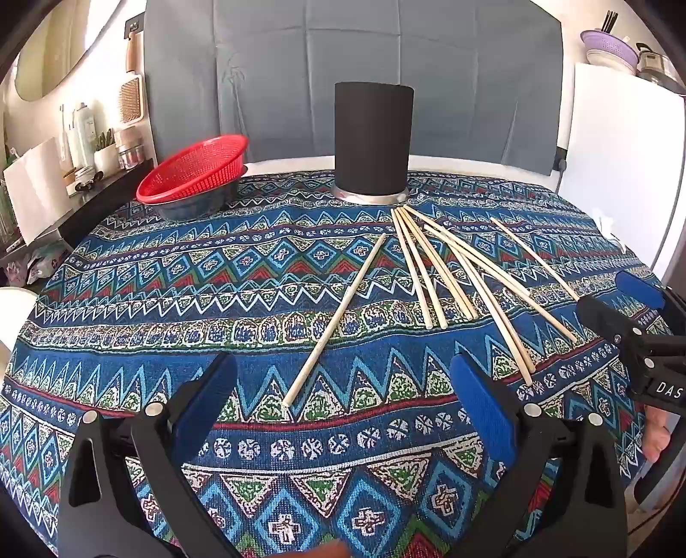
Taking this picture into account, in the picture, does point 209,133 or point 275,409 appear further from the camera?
point 209,133

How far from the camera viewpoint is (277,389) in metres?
0.138

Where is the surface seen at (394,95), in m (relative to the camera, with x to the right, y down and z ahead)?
(0.063, -0.223, 0.259)

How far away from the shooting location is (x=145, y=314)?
0.580 feet

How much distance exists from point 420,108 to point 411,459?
2.160 ft

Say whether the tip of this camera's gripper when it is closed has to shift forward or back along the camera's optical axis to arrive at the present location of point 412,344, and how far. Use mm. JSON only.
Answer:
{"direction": "forward", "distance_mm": 33}

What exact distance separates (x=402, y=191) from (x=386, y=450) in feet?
1.107

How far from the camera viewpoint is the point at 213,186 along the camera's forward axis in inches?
11.15

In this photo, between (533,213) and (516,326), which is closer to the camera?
(516,326)

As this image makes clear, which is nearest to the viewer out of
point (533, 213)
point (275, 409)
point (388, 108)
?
point (275, 409)

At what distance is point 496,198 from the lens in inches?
15.47

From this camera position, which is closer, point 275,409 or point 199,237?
point 275,409

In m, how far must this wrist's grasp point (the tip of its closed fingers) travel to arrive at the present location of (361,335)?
0.042

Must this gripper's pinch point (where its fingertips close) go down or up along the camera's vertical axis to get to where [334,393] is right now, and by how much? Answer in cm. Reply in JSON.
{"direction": "down", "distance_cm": 2.9}

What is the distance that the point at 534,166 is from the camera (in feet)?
2.068

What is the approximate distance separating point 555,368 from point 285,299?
21.0cm

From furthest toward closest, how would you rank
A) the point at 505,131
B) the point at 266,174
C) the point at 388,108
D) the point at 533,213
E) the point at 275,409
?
the point at 505,131 > the point at 266,174 > the point at 533,213 > the point at 388,108 > the point at 275,409

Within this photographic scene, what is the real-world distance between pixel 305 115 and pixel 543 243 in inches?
20.38

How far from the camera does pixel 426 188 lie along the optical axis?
0.418 meters

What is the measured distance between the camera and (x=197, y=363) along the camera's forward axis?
14.7cm

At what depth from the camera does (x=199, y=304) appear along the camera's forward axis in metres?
0.191

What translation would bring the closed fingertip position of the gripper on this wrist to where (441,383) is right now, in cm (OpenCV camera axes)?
(5.9, 2.7, 1.0)

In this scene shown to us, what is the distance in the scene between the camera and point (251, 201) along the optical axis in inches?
14.11

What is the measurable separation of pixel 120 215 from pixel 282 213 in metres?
0.320

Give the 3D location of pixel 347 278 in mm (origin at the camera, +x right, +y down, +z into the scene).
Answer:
(4, -1, 219)

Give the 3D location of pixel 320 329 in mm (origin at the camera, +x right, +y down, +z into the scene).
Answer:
(-14, 33, 175)

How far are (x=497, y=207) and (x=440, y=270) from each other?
0.781 ft
